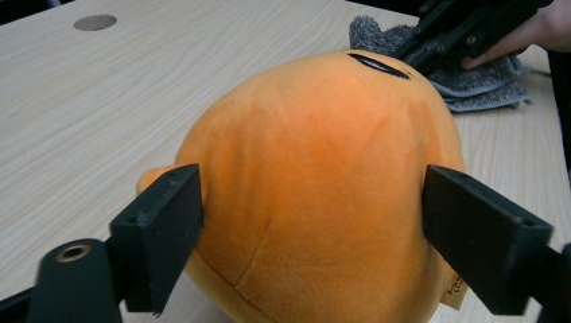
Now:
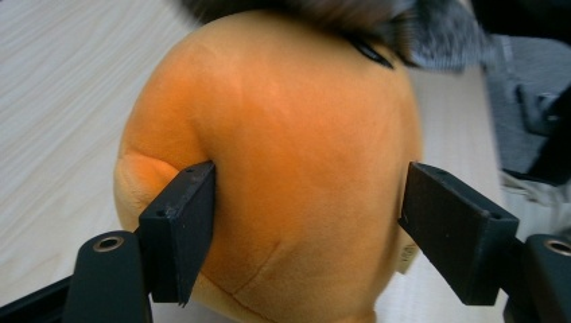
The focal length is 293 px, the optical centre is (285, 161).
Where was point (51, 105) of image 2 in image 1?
[138, 121]
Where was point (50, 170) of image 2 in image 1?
[129, 182]
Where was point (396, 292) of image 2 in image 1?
out of view
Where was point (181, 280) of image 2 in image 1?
on the gripper
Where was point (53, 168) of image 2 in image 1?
[132, 181]
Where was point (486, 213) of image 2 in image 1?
on the gripper
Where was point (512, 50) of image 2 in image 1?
out of view
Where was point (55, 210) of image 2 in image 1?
hidden
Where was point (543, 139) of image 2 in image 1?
out of view
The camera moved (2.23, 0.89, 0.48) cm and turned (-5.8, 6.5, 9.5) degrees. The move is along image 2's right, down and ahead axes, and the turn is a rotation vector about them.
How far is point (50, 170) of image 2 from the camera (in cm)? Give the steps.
Match in image 1: (129, 182)
Lens distortion: small
Corrected for the turn = (129, 182) rotated by (5.8, -6.5, -9.5) degrees = (88, 183)
Parallax in x = 88 − 50 = 38 px
Pixels from centre = 88 − 285 = -197 px
Depth = (focal length × move right − pixels from centre × move ahead) ÷ parallax = (293 × 2.23 − (-197) × 0.48) ÷ 38 = (653.39 − (-94.56)) ÷ 38 = 747.95 ÷ 38 = 19.7 cm
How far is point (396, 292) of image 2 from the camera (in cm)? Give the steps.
Match in image 1: out of view, so can't triangulate
Depth by eye ≈ 14.7 cm
